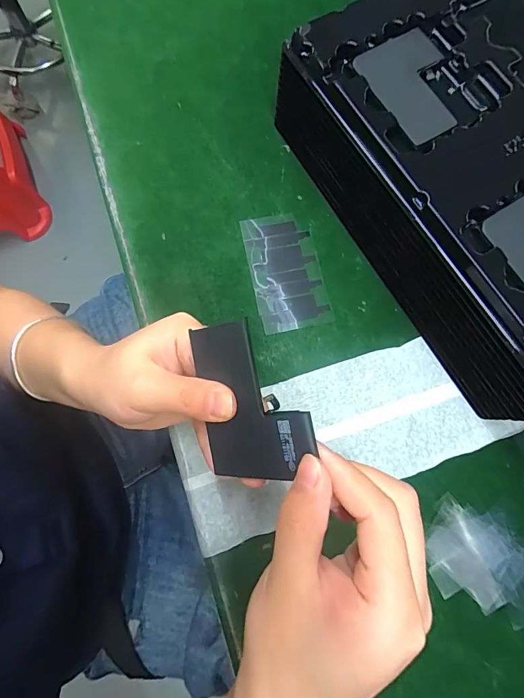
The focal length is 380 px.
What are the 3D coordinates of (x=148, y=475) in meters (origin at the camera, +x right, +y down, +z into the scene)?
(-0.141, 0.154, 0.486)

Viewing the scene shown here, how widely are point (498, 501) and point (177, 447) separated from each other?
0.753ft

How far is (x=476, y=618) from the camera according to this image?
26.4 centimetres

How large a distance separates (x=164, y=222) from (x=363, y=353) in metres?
0.187

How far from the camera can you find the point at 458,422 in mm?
284

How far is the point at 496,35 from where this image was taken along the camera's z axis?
24.0 centimetres

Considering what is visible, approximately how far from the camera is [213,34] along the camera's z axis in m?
0.327

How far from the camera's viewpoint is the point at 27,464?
272 mm

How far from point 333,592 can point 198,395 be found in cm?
9.8

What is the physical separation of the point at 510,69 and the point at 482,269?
14.6 centimetres

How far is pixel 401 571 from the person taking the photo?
5.75 inches

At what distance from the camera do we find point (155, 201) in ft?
0.983

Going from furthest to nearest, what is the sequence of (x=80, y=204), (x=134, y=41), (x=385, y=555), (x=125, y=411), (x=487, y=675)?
(x=80, y=204) → (x=134, y=41) → (x=487, y=675) → (x=125, y=411) → (x=385, y=555)

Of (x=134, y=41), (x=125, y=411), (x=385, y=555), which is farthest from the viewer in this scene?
(x=134, y=41)

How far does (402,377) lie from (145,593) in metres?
0.380

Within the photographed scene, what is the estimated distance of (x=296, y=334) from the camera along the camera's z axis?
287mm

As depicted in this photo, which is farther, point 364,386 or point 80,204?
point 80,204

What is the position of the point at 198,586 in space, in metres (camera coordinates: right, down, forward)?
(-0.073, 0.269, 0.461)

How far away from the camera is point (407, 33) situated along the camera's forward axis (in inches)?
9.48

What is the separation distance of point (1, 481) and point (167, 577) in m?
0.279

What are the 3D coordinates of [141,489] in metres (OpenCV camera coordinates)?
(-0.145, 0.165, 0.472)

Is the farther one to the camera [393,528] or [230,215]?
[230,215]

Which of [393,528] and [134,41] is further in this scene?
[134,41]
